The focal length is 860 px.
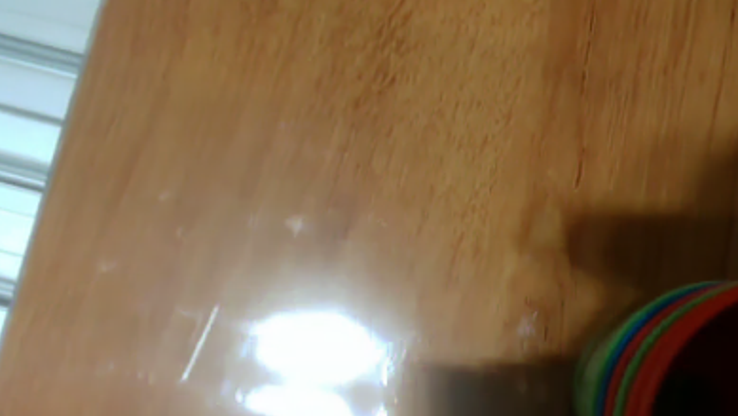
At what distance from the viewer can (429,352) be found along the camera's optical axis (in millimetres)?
322

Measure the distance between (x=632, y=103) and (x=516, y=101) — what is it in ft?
0.15

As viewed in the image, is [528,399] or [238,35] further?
[238,35]

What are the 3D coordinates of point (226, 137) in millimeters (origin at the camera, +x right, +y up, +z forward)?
(-54, 27, 337)

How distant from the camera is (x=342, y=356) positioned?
0.32 m

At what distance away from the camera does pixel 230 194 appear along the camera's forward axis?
1.098 ft

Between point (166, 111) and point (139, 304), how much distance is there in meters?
0.07

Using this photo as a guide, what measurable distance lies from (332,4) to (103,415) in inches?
6.97

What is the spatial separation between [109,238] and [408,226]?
11.3 centimetres

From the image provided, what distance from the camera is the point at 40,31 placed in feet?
1.15

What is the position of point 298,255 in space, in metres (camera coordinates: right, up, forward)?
(-0.026, -0.018, 0.330)

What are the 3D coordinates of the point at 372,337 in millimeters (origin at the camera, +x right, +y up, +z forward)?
(1, -49, 324)

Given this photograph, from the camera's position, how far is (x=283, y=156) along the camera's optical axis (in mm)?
335

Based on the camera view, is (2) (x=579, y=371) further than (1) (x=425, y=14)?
No

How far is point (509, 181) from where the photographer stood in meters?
0.33

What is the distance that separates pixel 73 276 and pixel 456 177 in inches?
5.84

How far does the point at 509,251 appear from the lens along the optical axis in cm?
32.4

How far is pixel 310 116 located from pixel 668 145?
0.457 ft

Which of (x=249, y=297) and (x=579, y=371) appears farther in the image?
(x=249, y=297)

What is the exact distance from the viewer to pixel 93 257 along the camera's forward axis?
33.6 centimetres

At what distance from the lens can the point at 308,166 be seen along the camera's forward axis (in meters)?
0.33
